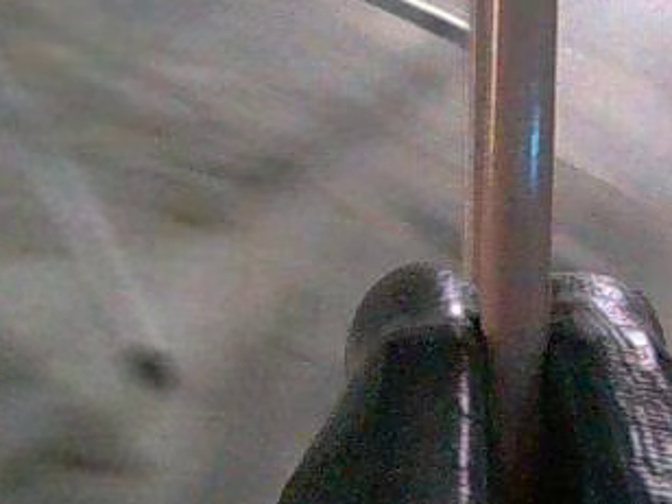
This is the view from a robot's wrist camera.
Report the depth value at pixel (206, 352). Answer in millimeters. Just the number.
822
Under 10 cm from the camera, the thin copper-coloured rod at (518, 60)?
yes
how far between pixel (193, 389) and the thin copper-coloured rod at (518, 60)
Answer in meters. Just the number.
0.764
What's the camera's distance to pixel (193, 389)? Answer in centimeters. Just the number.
81.2
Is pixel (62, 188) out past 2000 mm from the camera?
no
